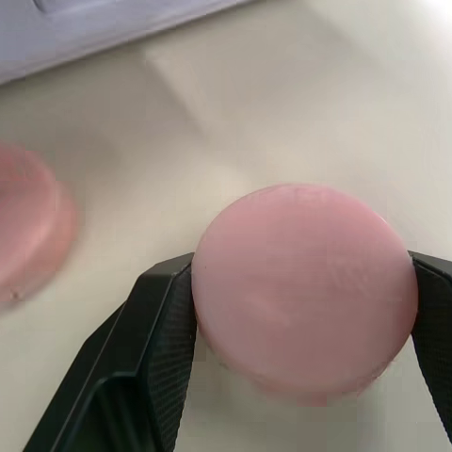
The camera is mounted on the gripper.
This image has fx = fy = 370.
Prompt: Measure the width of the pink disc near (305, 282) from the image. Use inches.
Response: Roughly 1.9 in

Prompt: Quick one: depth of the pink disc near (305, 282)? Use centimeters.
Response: Roughly 7.9 cm

